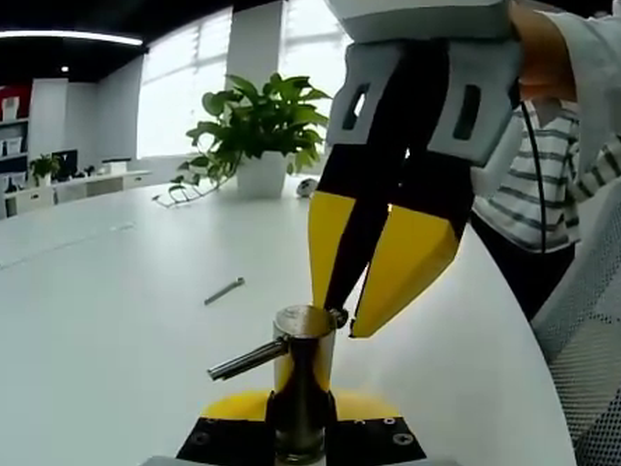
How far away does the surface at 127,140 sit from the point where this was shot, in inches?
About 143.9 in

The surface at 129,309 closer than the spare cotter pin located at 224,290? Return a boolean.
True

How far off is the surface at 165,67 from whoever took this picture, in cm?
About 320.5 cm

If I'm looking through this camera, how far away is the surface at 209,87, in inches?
About 116.5 in

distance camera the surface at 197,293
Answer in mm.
About 235 mm

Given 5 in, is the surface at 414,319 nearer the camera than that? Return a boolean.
False

